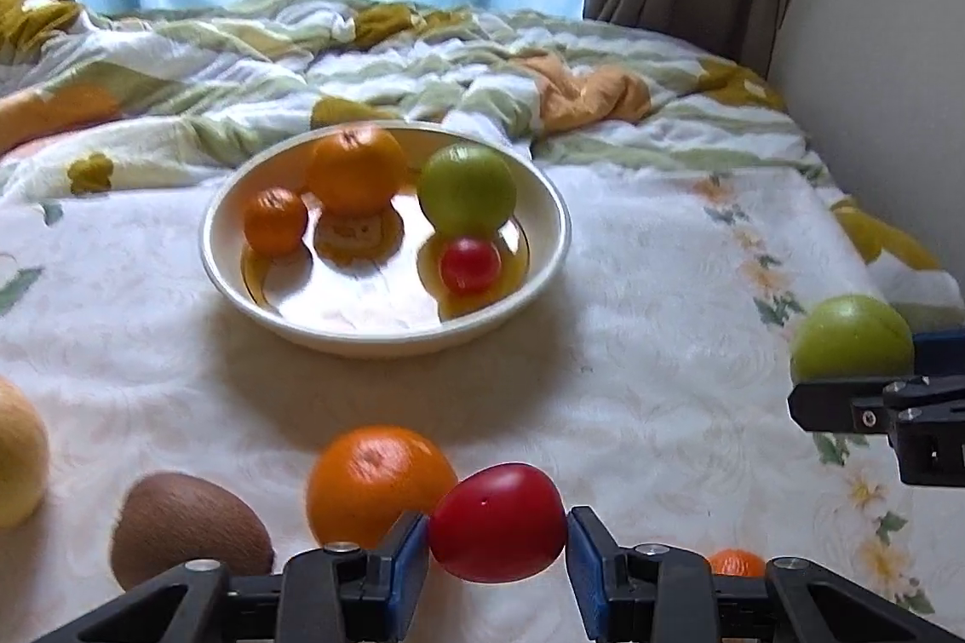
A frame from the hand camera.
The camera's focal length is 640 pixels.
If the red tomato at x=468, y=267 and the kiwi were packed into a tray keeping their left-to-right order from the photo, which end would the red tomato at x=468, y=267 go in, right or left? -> right
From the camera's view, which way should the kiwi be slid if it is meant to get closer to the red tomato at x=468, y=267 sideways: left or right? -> right
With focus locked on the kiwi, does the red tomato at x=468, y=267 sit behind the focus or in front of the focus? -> behind the focus
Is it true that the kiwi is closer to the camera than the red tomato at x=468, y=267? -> yes
